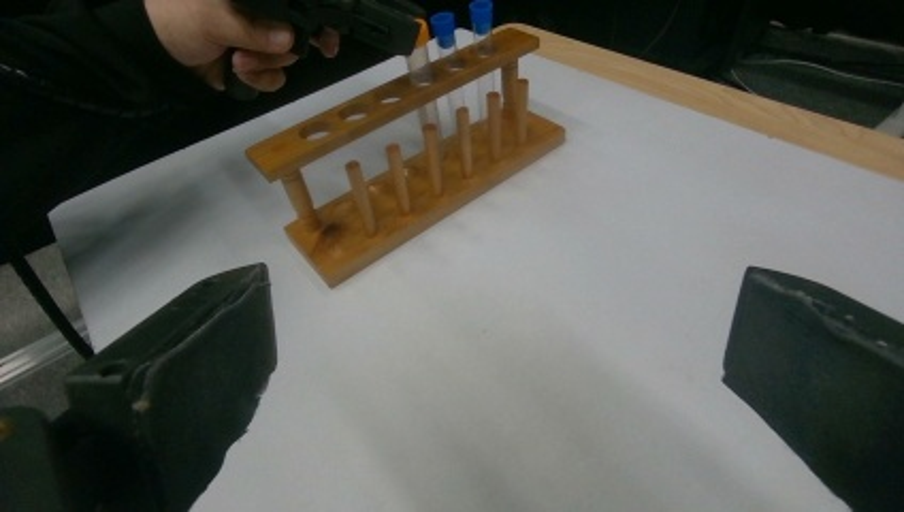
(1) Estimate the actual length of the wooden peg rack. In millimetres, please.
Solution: 200
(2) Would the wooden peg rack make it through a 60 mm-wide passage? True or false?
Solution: false
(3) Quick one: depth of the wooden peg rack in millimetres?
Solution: 335
